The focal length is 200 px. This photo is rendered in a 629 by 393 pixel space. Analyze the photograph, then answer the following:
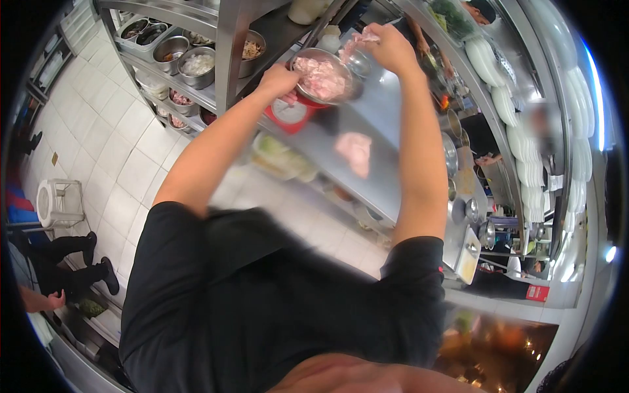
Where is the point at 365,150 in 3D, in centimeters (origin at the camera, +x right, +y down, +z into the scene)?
(17.9, -16.2, 68.5)

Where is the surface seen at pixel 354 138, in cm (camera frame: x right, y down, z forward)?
(13.9, -20.1, 66.7)

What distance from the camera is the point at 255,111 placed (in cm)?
30.2

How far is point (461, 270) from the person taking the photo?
1031mm

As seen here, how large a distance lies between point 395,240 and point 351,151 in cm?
42.4

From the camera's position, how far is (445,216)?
0.284m

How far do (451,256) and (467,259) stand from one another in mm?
257

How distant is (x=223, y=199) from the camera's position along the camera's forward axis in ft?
4.488

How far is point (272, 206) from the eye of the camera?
139.9 cm

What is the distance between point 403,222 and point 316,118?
0.443m

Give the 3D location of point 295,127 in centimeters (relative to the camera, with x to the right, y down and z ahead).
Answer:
(-5.8, -21.0, 58.9)

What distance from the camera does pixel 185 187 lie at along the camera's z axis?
0.711 feet

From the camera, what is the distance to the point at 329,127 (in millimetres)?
631

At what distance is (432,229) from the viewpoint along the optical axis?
276 mm

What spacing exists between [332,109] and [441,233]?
52.4cm

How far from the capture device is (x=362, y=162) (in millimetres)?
672
